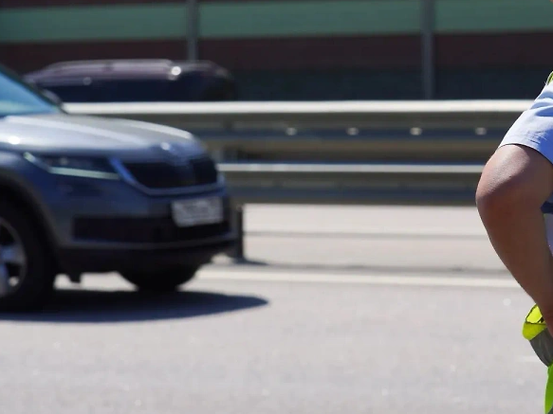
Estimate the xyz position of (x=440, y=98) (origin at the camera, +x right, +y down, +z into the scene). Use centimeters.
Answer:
(287, -190, 2920)

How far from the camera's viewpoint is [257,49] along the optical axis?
30.3 meters

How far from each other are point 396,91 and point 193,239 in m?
19.8

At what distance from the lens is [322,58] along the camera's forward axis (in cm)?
2989

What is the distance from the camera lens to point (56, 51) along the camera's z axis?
32011mm

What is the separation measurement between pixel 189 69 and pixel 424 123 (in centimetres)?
1015

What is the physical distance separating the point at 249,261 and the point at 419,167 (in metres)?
1.44

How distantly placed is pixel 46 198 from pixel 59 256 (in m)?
0.34

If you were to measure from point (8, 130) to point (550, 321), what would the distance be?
306 inches

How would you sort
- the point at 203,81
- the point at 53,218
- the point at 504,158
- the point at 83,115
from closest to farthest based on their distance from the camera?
the point at 504,158
the point at 53,218
the point at 83,115
the point at 203,81

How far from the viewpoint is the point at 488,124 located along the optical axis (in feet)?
39.1

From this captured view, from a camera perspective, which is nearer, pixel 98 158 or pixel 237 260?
pixel 98 158

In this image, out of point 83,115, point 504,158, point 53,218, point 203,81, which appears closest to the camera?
point 504,158

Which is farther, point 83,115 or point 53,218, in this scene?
point 83,115

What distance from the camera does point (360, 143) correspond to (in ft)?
40.7

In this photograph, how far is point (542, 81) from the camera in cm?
2789

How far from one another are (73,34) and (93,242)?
74.0 ft

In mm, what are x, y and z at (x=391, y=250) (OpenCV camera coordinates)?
(900, 342, 13157)

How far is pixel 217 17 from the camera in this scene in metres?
30.5

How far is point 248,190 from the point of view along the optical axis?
12.6 m

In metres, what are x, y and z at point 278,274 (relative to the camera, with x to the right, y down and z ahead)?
(0.01, 0.46, 11.52)

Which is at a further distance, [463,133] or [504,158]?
[463,133]

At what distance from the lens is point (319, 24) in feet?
97.8
